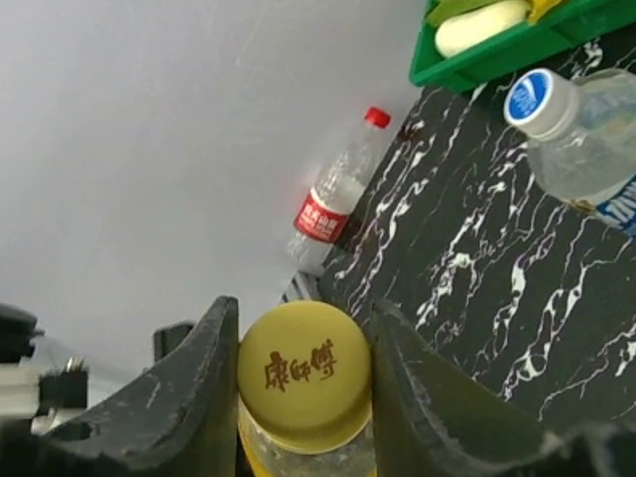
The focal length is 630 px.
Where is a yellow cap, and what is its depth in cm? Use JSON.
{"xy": [303, 358], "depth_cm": 13.2}
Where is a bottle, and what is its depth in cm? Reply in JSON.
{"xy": [614, 149], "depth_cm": 29.4}
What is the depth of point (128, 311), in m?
0.882
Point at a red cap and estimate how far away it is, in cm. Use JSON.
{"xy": [374, 116], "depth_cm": 80.0}
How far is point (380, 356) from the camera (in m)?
0.122
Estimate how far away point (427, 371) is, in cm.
9.7
